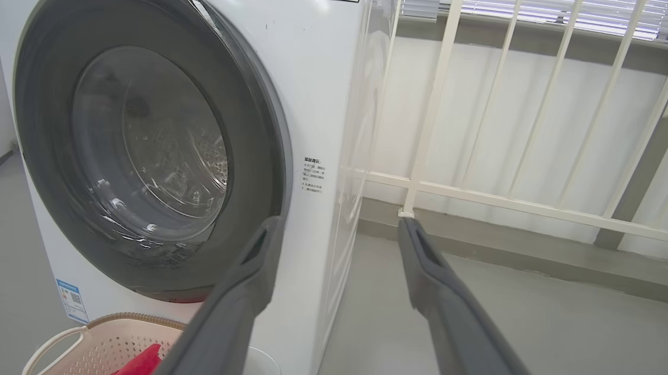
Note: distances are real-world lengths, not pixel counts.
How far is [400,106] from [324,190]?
3.258 feet

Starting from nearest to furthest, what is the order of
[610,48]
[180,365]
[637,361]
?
[180,365]
[637,361]
[610,48]

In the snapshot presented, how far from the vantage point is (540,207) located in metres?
1.17

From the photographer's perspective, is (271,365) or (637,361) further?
(637,361)

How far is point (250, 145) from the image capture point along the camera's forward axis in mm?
360

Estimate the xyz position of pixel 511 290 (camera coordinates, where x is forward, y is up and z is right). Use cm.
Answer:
(100.3, -36.1, 62.4)

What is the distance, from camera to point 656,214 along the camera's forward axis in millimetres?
1182

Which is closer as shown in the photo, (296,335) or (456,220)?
(296,335)

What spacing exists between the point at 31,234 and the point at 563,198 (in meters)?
1.97

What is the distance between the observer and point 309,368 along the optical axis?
1.643 feet

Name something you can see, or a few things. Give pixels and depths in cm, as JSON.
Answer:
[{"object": "pale railing", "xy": [545, 114], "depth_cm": 105.8}, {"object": "washing machine", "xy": [320, 84], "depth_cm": 35.5}, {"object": "cream basket", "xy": [88, 344], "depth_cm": 49.6}]

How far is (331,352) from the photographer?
2.214 feet

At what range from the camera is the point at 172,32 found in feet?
1.15

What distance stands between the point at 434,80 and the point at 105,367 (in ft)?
4.13

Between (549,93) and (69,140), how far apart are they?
134.9 centimetres

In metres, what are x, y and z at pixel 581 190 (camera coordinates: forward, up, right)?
(1.223, -0.014, 1.048)

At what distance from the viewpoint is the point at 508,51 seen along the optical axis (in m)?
1.14

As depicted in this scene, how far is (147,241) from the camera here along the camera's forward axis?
49.1 cm
